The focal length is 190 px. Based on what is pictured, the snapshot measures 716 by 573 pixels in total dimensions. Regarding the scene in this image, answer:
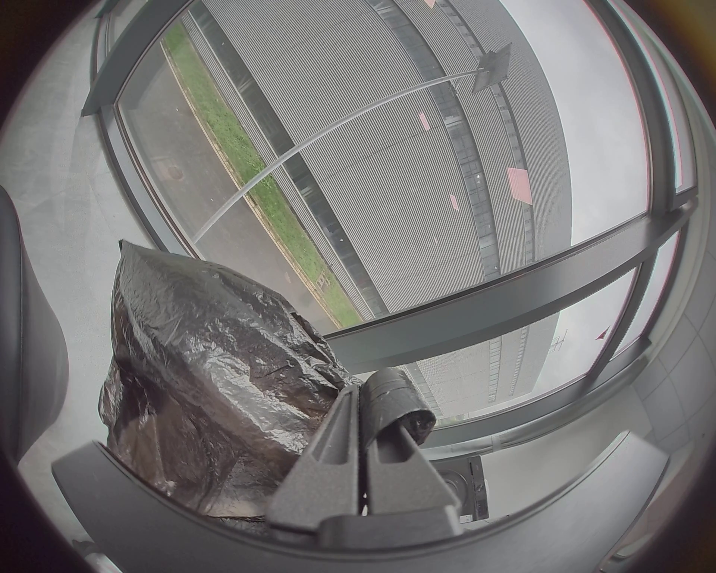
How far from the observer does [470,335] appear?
0.50 meters
